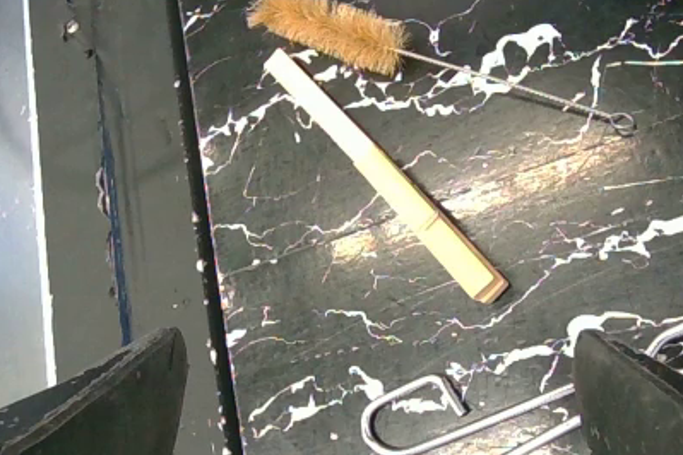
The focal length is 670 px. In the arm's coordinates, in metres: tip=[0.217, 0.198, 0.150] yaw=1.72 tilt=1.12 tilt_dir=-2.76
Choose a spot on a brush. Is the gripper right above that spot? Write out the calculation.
Brush: pixel (353, 36)
Where the gripper would land: (531, 367)
Error right in the picture ~ -0.072 m
Error up in the picture ~ 0.155 m
Picture right, in the arm's axes = (cos(yaw), sin(yaw)) = (cos(1.72), sin(1.72)) = (-0.149, 0.989)
Picture up, in the arm's axes = (-sin(yaw), cos(yaw)) = (-0.989, -0.149)
Move = error right * picture right + error up * picture up = -0.072 * (-0.149, 0.989) + 0.155 * (-0.989, -0.149) = (-0.143, -0.094) m
New position = tip + move = (0.217, 0.198) + (-0.143, -0.094) = (0.074, 0.104) m
Distance to move = sqrt((-0.143)**2 + (-0.094)**2) = 0.171 m
Lined up (within 0.02 m)? 0.171 >= 0.02, so no
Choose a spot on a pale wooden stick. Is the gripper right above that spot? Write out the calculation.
Pale wooden stick: pixel (421, 216)
Where the gripper would land: (531, 367)
Error right in the picture ~ -0.041 m
Error up in the picture ~ 0.065 m
Picture right, in the arm's axes = (cos(yaw), sin(yaw)) = (cos(1.72), sin(1.72)) = (-0.149, 0.989)
Picture up, in the arm's axes = (-sin(yaw), cos(yaw)) = (-0.989, -0.149)
Move = error right * picture right + error up * picture up = -0.041 * (-0.149, 0.989) + 0.065 * (-0.989, -0.149) = (-0.058, -0.050) m
New position = tip + move = (0.217, 0.198) + (-0.058, -0.050) = (0.159, 0.148) m
Distance to move = sqrt((-0.058)**2 + (-0.050)**2) = 0.077 m
Lined up (within 0.02 m)? 0.077 >= 0.02, so no
